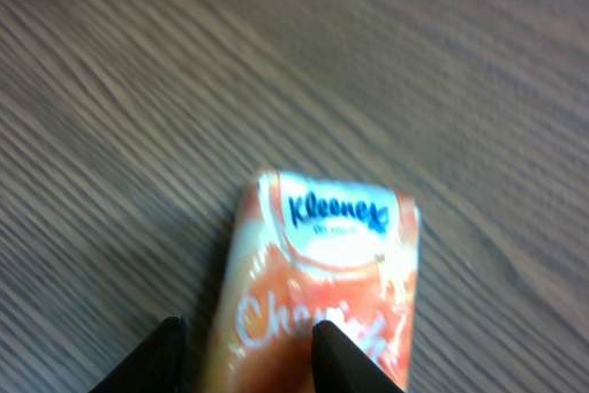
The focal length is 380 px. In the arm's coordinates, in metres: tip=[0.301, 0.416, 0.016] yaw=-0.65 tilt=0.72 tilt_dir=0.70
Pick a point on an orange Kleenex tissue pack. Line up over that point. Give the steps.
Orange Kleenex tissue pack: at (331, 266)
Going straight down, the gripper lands at: (252, 338)
Gap right in the picture: about 0.019 m
Gap up in the picture: about 0.017 m
Picture right, in the arm's axes = (cos(yaw), sin(yaw)) = (cos(-0.65), sin(-0.65)) = (0.796, -0.605)
Picture up, in the arm's axes = (-sin(yaw), cos(yaw)) = (0.605, 0.796)
Move = gap right * picture right + gap up * picture up = 0.019 * (0.796, -0.605) + 0.017 * (0.605, 0.796) = (0.025, 0.002) m
New position = tip + move = (0.301, 0.416) + (0.025, 0.002) = (0.326, 0.418) m
Distance to move = sqrt(0.025^2 + 0.002^2) = 0.025 m
Lined up before moving (within 0.02 m)? 0.025 >= 0.02, so no
